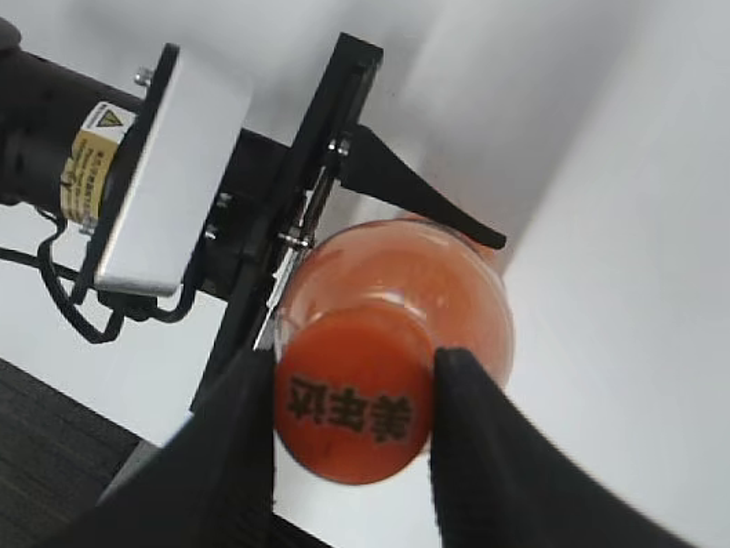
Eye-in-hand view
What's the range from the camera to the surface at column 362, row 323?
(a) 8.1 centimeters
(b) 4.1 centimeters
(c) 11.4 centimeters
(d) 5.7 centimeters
(c)
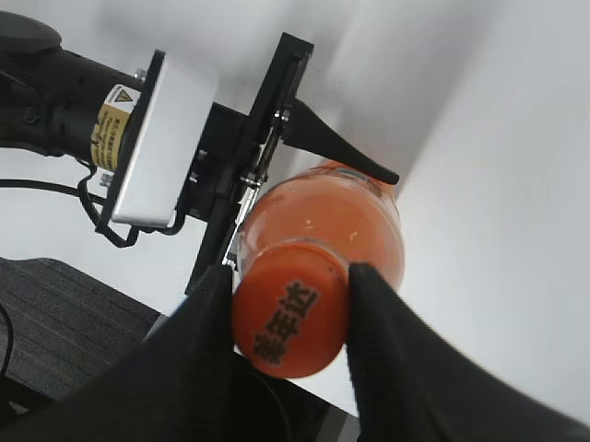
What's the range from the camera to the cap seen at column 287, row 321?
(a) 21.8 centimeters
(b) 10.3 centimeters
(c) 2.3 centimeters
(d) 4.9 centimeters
(b)
